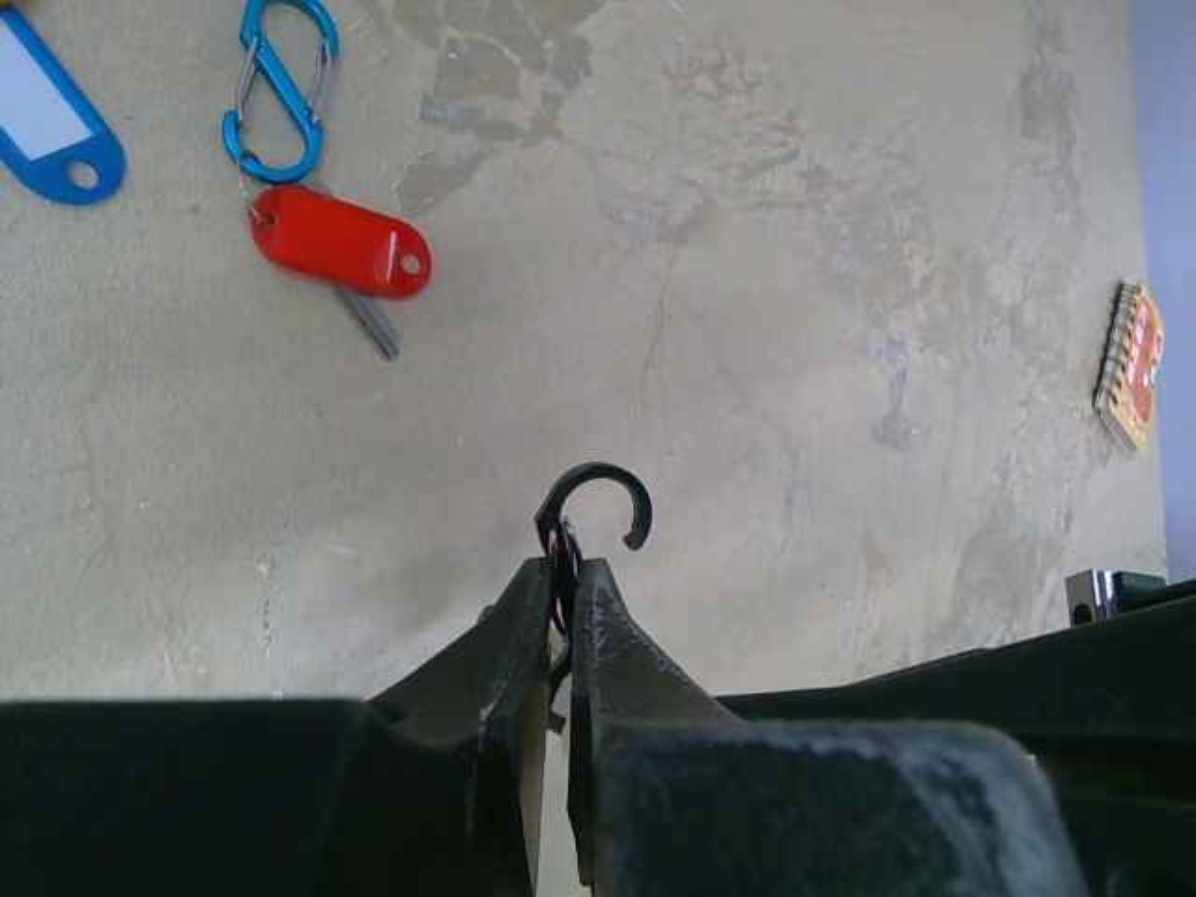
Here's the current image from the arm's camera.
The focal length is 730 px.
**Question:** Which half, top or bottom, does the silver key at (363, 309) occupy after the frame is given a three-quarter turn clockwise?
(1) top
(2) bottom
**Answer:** (2)

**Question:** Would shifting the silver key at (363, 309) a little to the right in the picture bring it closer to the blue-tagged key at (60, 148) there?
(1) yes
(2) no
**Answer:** (2)

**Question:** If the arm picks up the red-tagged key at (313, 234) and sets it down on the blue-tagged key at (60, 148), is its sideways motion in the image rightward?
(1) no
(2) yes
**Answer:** (1)

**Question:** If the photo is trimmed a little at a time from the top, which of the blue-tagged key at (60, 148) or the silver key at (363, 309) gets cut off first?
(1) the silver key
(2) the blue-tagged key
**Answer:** (2)

